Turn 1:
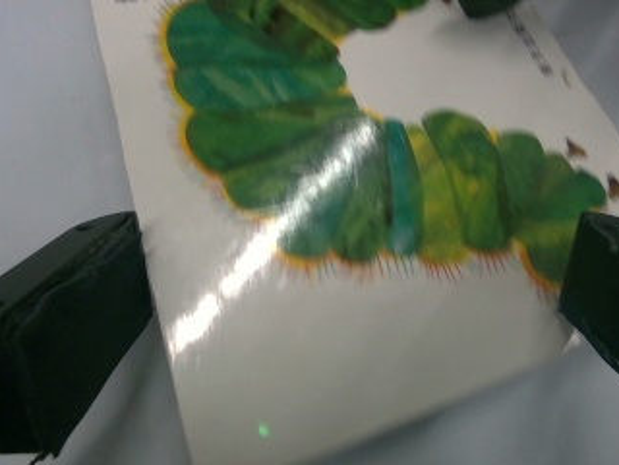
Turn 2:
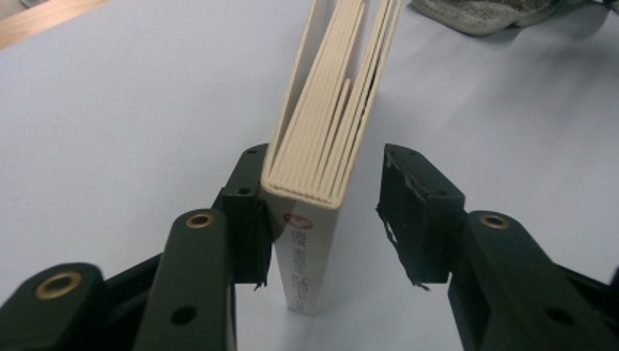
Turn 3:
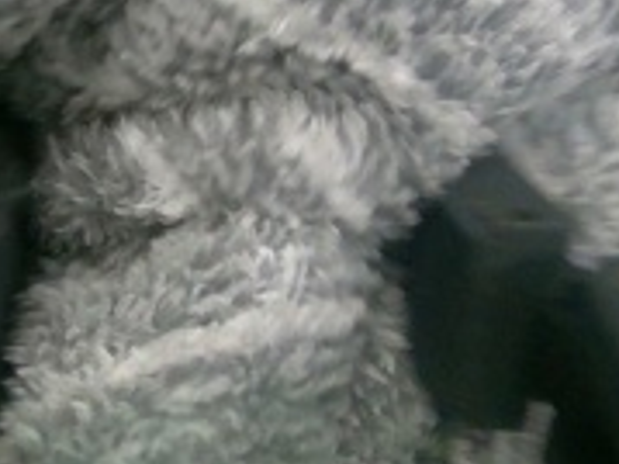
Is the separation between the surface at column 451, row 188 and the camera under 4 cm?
no
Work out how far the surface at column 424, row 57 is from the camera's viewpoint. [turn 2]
roughly 28.3 cm
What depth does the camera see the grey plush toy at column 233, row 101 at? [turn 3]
roughly 7.9 cm
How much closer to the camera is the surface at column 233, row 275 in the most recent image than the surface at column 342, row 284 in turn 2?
10.0 cm
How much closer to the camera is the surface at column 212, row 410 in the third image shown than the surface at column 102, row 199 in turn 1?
3.6 cm
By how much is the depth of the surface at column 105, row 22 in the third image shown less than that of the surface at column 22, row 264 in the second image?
10.6 cm
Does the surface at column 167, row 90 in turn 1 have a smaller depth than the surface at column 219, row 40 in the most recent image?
no
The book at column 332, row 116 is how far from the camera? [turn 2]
roughly 7.5 cm
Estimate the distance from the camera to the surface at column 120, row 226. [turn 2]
roughly 19.4 cm
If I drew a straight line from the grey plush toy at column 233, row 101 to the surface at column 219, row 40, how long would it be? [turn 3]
roughly 0.7 cm
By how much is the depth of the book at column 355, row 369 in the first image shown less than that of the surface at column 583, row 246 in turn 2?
10.8 cm
